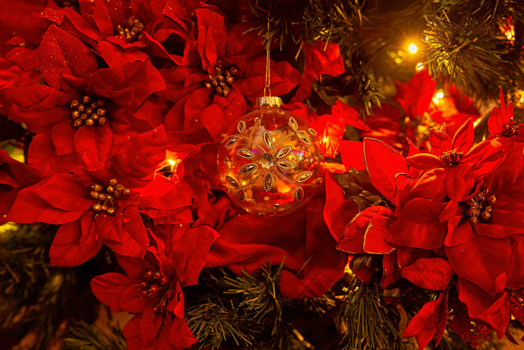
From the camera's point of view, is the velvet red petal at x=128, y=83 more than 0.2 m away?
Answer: yes
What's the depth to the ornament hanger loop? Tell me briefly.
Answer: Estimated at 0.359 m.
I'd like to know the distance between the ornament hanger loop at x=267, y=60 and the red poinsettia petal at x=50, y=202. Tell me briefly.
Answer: About 0.198 m.
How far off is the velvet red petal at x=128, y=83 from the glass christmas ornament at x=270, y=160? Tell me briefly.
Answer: Approximately 0.126 m.
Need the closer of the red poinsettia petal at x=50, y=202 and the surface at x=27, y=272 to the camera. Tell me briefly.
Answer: the red poinsettia petal at x=50, y=202
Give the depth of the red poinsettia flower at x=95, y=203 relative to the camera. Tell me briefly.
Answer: Around 0.348 m.
